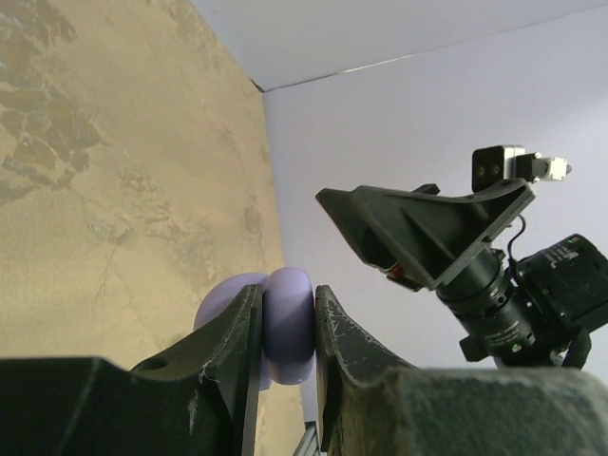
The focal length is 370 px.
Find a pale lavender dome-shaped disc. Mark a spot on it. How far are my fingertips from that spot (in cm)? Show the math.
Where the fingertips would meet: at (288, 293), depth ≈ 14.8 cm
Pale lavender dome-shaped disc: at (288, 313), depth ≈ 13.4 cm
Ahead = object depth - fingertip depth = 13.4 - 14.8 = -1.4 cm
Right of the fingertips ≈ 0.1 cm
Down from the fingertips ≈ 0.5 cm
Straight-line distance = √(ahead² + right² + down²) = √((-1.4)² + 0.1² + 0.5²) = 1.5 cm
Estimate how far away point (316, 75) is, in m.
0.817
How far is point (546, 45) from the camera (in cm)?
72.6
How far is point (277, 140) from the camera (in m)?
0.827
